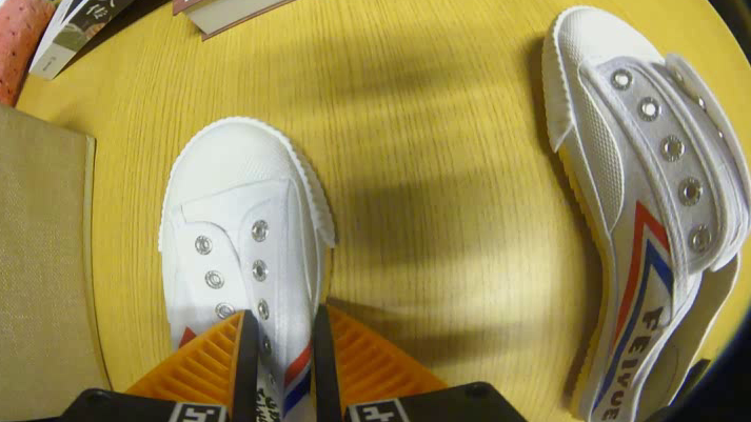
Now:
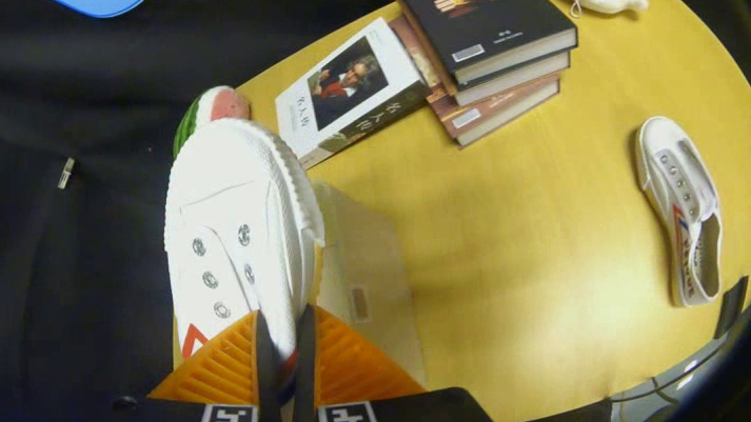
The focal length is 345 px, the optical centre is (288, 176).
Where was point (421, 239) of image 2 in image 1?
[119, 176]
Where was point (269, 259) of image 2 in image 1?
moved
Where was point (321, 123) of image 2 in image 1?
[68, 14]
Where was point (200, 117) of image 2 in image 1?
out of view
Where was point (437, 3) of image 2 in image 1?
out of view
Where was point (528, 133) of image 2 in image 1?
[317, 16]
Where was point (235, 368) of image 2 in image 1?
on the gripper
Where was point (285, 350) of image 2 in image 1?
on the gripper
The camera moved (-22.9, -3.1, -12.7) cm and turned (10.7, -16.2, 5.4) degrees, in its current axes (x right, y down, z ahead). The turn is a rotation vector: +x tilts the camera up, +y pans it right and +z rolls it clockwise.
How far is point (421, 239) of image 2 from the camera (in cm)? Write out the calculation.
Match in image 1: (119, 176)
Lens distortion: too large to triangulate
Estimated depth ~ 41.3 cm
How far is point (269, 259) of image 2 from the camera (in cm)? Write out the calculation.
Match in image 1: it moved, so can't triangulate
Estimated depth ~ 12.3 cm
